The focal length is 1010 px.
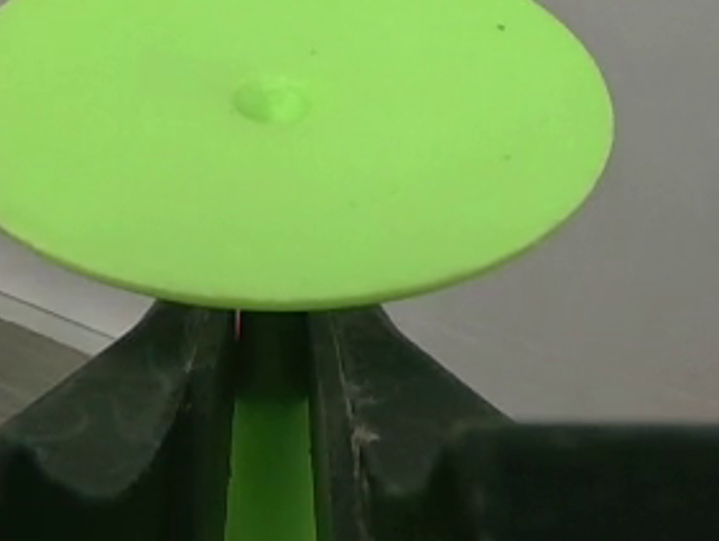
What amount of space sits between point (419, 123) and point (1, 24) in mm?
52

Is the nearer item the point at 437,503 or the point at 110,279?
the point at 437,503

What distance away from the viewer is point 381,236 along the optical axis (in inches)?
3.67

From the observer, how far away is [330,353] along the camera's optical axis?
10.2cm

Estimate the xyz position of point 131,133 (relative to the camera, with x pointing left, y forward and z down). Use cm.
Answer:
(2.4, 10.2, -1.4)

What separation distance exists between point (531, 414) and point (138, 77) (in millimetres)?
414

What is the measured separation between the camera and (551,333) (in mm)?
463

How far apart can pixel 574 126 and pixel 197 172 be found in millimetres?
40

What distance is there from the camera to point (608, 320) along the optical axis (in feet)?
1.464

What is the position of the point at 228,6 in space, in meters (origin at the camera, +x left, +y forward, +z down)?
(0.017, 0.123, -0.033)

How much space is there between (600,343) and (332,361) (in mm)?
372

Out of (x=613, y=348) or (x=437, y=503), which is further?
(x=613, y=348)

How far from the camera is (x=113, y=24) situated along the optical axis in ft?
0.387

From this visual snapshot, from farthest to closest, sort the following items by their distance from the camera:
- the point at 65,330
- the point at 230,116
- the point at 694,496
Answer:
the point at 65,330 > the point at 230,116 > the point at 694,496

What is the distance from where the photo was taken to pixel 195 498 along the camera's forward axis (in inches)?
3.40

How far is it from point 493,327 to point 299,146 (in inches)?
15.01

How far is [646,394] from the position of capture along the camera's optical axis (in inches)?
18.26

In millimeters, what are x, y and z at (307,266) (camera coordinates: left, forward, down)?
(5, 89, 0)

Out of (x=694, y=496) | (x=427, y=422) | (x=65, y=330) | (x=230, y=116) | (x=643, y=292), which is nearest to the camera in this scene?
(x=694, y=496)

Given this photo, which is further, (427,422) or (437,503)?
(427,422)

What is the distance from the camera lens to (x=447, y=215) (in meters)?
0.096

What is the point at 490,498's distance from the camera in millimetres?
38
